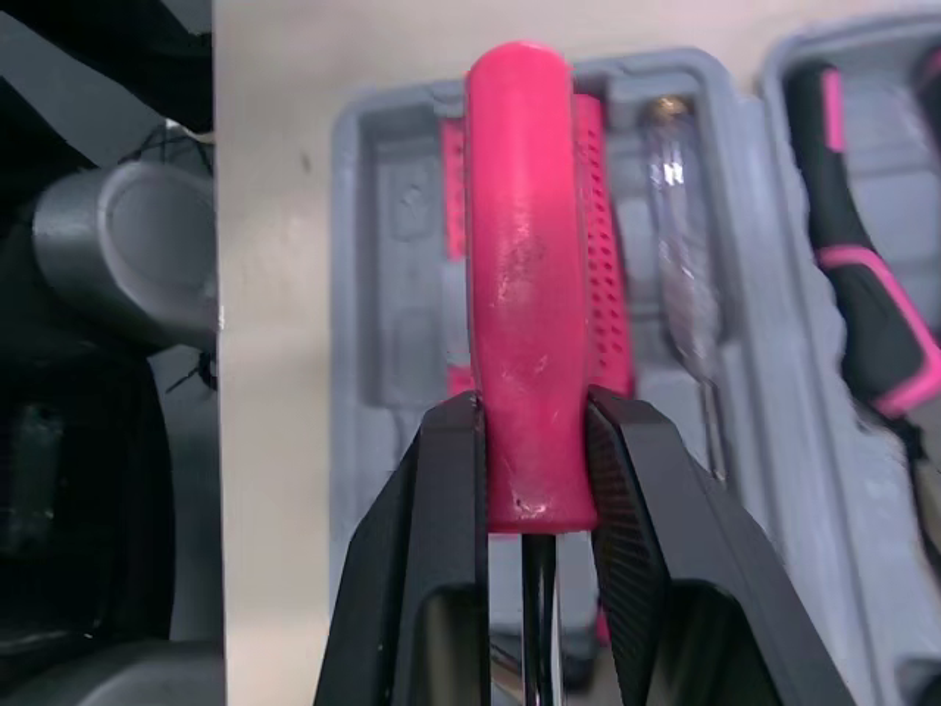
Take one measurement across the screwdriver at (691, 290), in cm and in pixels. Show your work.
Physical size ≈ 1.4 cm
Edges: (661, 294), (715, 288)
Size in pixels = √((715 - 661)² + (294 - 288)²) = 54 px
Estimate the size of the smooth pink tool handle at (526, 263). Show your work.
Physical size ≈ 8.3 cm
Edges: (517, 43), (538, 532)
Size in pixels = √((538 - 517)² + (532 - 43)²) = 489 px
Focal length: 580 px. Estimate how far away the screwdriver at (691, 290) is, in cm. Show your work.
Distance = focal length × physical size / size in pixels = 580 × 1.4 / 54 = 15.0 cm
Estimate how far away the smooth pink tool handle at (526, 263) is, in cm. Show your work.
Distance = focal length × physical size / size in pixels = 580 × 8.3 / 489 = 9.8 cm
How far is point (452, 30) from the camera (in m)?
0.21
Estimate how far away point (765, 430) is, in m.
0.14
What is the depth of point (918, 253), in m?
0.16
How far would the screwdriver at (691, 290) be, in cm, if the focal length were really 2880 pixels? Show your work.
Distance = focal length × physical size / size in pixels = 2880 × 1.4 / 54 = 74.7 cm
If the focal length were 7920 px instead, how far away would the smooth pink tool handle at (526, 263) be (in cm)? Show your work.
Distance = focal length × physical size / size in pixels = 7920 × 8.3 / 489 = 134.4 cm
